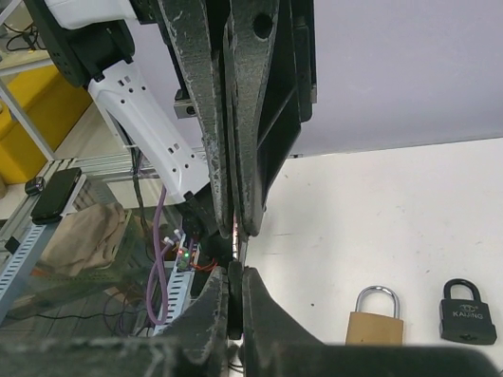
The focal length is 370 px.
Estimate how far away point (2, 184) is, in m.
2.398
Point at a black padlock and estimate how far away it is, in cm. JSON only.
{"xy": [465, 317], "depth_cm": 44.5}
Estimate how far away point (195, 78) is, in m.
0.146
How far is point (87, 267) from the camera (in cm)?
92.9
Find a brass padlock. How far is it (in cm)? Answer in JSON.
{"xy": [368, 328], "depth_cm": 47.3}
